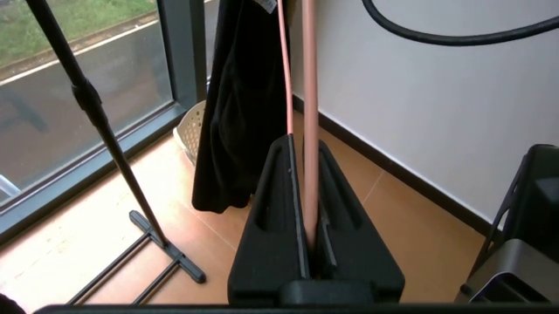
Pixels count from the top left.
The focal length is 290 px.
What's the spatial distance between the spot at (x=76, y=179) and the spot at (x=31, y=133), in millimeters?
=> 254mm
how far away is the spot at (x=76, y=179) from the camera in this shot
(Unit: millimeters)
=> 1177mm
quick q: the spot at (x=350, y=124) farther from cam than the spot at (x=454, y=76)? True or false?
=> true
Relative to the camera, is the spot at (x=492, y=200) farther off than the spot at (x=31, y=133)? True or false?
=> true
I want to know how far the spot at (x=33, y=288) is from the camera. (Unit: millimeters)
=> 967mm
Distance of the spot at (x=492, y=200) relative to the spot at (x=392, y=198), in millimeters?
=> 395mm
